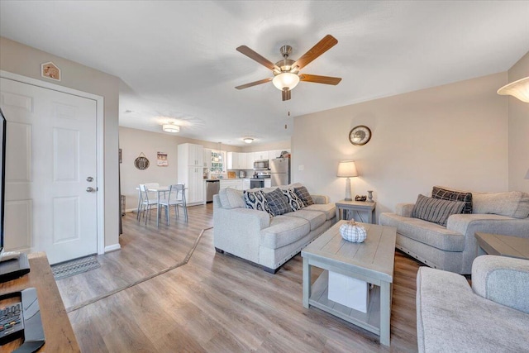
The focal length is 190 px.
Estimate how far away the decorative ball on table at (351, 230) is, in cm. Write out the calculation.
Edge pixels: (339, 231), (366, 231)
Real size ≈ 24.1 cm
Size in pixels = 366 − 339 = 27 px
Depth = focal length × real size ÷ size in pixels = 190 × 24.1 ÷ 27 = 169.6 cm
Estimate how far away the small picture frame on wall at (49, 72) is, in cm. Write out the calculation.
Edge pixels: (40, 71), (60, 71)
Real size ≈ 22.1 cm
Size in pixels = 60 − 40 = 20 px
Depth = focal length × real size ÷ size in pixels = 190 × 22.1 ÷ 20 = 209.9 cm
